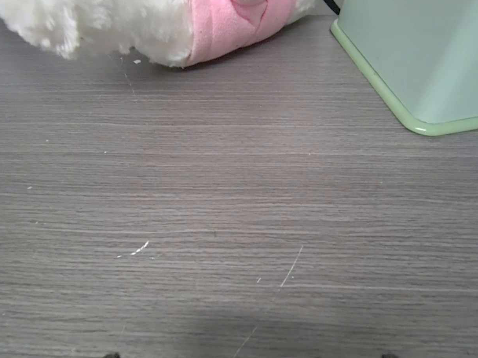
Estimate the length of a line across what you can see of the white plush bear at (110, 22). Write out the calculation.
True size ≈ 22.6 cm
Edges: (6, 22), (289, 22)
Size in pixels = 289 - 6 = 283 px
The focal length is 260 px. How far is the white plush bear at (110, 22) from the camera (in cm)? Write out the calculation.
Depth = focal length × true size / size in pixels = 260 × 22.6 / 283 = 20.8 cm
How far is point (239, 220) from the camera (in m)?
0.172
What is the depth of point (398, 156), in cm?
19.9
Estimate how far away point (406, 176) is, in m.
0.189
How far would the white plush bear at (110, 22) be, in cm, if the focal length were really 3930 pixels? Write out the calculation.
Depth = focal length × true size / size in pixels = 3930 × 22.6 / 283 = 313.8 cm
